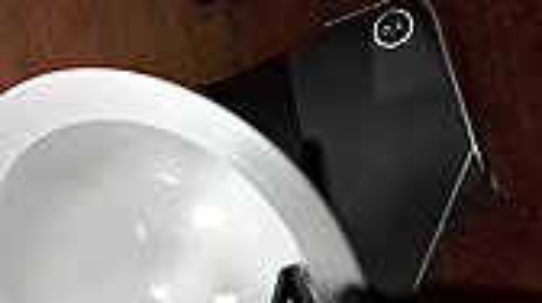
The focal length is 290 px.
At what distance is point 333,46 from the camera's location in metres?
0.459

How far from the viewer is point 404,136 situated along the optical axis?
1.318ft

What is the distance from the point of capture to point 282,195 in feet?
0.391

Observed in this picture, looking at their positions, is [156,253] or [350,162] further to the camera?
[350,162]

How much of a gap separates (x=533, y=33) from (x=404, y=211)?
47.0 cm

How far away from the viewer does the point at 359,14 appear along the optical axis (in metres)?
0.438

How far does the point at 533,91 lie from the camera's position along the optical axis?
0.555 m

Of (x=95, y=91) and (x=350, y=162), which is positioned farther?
(x=350, y=162)

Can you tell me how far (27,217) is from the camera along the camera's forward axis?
0.510ft

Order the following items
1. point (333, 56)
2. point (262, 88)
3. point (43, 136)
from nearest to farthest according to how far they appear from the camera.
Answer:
1. point (43, 136)
2. point (333, 56)
3. point (262, 88)

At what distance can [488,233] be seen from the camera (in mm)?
592

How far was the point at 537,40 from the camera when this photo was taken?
55.0 centimetres

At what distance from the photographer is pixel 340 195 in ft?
1.442

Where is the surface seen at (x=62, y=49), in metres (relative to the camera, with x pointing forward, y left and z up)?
(1.410, 1.005, 0.494)

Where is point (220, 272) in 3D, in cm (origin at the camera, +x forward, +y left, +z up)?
(16.5, 2.8, -6.9)

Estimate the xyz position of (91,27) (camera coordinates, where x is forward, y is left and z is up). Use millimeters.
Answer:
(1275, 781, 546)

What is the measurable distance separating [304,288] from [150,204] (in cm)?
10.7

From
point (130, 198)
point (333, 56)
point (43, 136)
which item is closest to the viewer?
point (43, 136)

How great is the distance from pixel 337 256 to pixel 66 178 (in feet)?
0.476

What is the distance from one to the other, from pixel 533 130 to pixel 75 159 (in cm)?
73.0

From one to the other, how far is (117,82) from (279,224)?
0.325ft

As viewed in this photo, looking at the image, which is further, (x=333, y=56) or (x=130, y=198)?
(x=333, y=56)

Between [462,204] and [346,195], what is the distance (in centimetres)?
14.9
